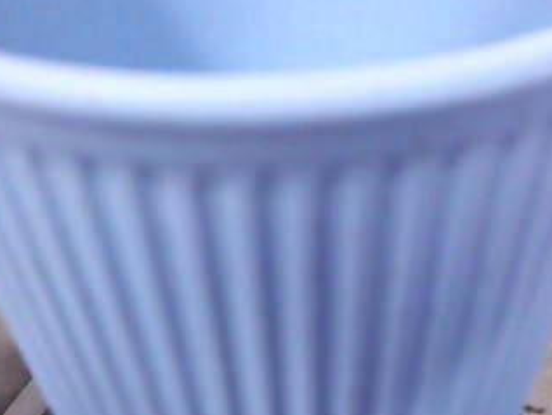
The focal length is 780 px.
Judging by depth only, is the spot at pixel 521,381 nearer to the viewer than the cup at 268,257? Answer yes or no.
No
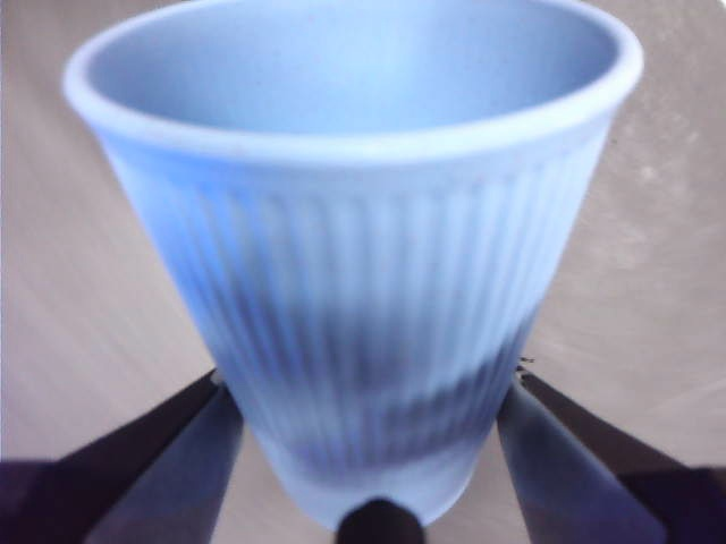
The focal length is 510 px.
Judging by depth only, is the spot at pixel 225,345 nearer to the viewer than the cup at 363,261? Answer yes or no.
No
